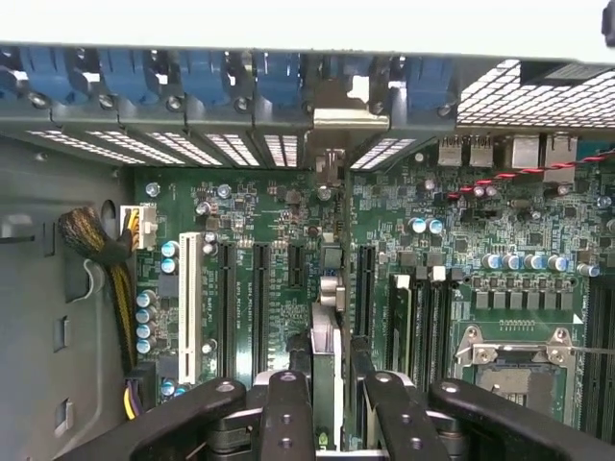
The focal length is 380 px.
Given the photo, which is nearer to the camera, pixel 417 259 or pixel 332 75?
pixel 332 75

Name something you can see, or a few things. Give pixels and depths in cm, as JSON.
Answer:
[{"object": "gpu", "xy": [327, 336], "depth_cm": 13.7}, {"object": "blue retaining clips", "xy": [207, 77], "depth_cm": 9.9}, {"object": "empty processor socket", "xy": [514, 360], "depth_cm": 22.6}]

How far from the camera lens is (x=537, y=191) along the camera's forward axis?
22.3 cm

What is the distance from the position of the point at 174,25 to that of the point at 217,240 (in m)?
0.156

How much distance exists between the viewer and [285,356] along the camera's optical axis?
22.4 centimetres

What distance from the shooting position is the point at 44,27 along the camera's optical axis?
7.1 cm

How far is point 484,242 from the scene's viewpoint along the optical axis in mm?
224

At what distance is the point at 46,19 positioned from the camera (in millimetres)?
71

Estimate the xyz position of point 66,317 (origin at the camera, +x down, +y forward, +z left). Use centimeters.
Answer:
(3.7, 16.7, 10.7)

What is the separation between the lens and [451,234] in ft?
0.734

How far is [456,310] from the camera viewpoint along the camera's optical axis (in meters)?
0.226

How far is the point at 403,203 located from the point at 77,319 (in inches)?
7.10

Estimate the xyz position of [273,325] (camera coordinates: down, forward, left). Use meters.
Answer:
(0.053, 0.223, 0.020)

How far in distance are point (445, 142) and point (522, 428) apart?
0.516 feet

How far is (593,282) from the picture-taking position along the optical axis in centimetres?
22.7

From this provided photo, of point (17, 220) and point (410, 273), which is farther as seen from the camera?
point (410, 273)

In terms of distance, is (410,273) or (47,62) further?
(410,273)
